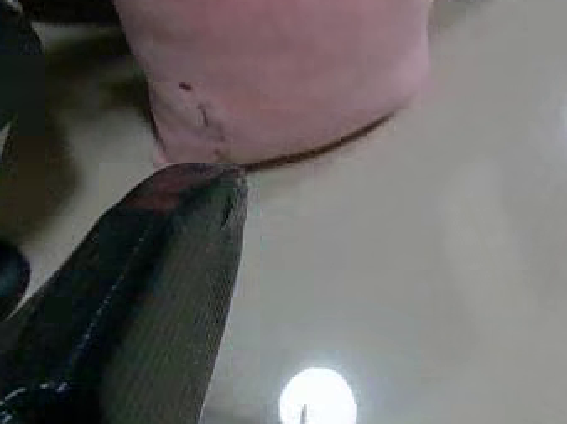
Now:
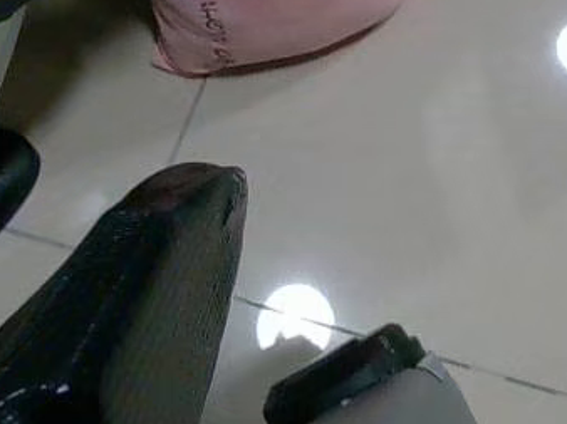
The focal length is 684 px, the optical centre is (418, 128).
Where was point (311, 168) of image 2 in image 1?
[318, 271]
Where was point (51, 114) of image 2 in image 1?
[43, 222]
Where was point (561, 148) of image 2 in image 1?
out of view
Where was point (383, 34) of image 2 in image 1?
[393, 127]
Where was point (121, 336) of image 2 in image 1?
on the gripper
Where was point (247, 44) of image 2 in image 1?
[249, 143]
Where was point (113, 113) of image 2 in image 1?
hidden
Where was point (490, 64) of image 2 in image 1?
[506, 153]
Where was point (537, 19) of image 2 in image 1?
[554, 104]
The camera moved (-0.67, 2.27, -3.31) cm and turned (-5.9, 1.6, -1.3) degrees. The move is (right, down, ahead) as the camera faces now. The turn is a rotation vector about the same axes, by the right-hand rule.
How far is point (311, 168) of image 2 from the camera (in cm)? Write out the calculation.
Match in image 1: (318, 271)
Lens distortion: small
With the camera's turn undone = (318, 271) rotated by (5.9, -1.6, 1.3) degrees = (298, 197)
Shift in y = 197 - 168 = 29 px
Pixels from centre = 197 - 128 = 69 px
Depth = (focal length × move down - pixels from centre × move ahead) / shift = (684 × 2.27 - 69 × (-3.31)) / 29 = (1552.68 - (-228.39)) / 29 = 1781.07 / 29 = 61.4 cm
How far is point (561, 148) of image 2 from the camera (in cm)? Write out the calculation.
Match in image 1: out of view, so can't triangulate
Estimated depth ≈ 69.4 cm
